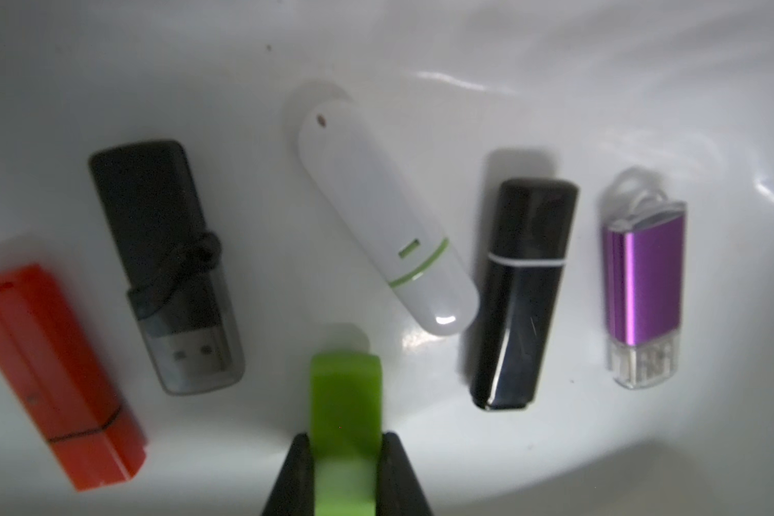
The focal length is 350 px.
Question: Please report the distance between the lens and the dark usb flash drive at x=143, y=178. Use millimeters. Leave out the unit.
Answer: 69

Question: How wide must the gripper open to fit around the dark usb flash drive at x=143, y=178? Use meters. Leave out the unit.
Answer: 0.020

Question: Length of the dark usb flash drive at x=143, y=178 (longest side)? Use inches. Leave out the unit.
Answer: 2.1

